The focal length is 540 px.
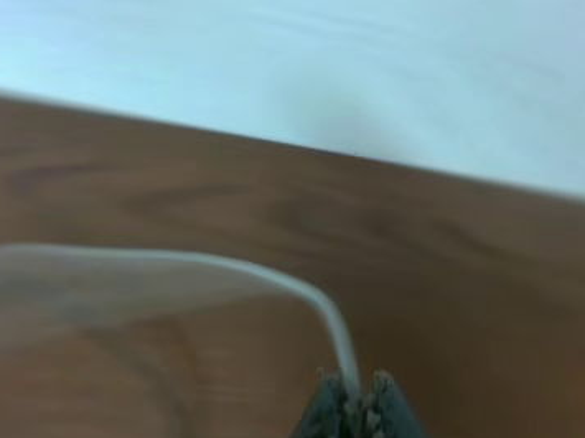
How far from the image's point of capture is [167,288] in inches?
18.15

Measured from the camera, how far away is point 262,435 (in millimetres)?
397

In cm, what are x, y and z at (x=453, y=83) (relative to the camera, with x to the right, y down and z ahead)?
(14.5, -12.2, 47.1)

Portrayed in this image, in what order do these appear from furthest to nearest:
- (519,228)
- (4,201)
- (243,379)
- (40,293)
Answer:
(519,228) > (4,201) > (40,293) > (243,379)

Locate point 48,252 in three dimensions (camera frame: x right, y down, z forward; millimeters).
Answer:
(-203, 29, 471)

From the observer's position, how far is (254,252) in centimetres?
49.0

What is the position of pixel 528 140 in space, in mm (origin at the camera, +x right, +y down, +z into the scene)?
(234, -78, 511)

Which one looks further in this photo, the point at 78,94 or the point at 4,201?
the point at 78,94

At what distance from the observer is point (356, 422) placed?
0.250ft

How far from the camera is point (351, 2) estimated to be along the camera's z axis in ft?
1.404

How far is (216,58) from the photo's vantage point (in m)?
0.490

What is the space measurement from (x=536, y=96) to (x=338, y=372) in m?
0.302

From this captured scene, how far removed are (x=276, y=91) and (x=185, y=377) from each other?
10.55 inches

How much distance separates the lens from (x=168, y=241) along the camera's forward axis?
48.8cm

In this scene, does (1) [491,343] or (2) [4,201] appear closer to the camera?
(1) [491,343]

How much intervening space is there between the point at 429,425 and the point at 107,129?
41.3cm

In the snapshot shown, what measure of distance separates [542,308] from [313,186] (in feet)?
0.826

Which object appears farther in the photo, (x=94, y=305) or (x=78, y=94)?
(x=78, y=94)

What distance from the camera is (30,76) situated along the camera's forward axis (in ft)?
1.767

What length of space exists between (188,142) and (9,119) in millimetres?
170

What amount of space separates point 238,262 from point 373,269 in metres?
0.123

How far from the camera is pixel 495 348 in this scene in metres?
0.455

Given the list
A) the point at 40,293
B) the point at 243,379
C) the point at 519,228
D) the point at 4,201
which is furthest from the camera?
the point at 519,228
